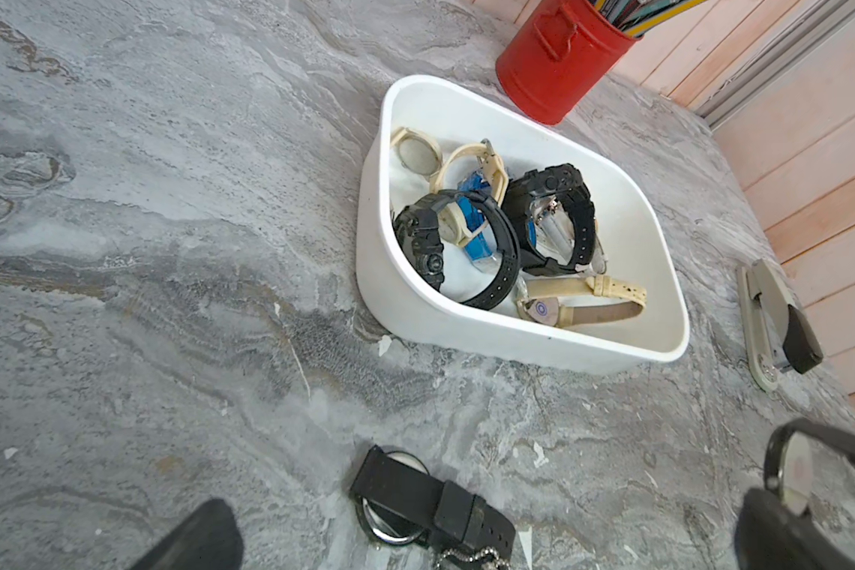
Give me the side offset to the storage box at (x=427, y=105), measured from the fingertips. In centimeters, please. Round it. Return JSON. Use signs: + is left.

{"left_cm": 4}

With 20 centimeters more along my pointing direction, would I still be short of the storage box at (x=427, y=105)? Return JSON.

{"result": true}

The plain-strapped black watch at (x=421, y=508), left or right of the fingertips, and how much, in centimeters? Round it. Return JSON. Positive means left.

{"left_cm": 3}

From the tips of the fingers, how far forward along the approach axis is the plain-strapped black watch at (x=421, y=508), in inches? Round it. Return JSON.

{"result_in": 4}

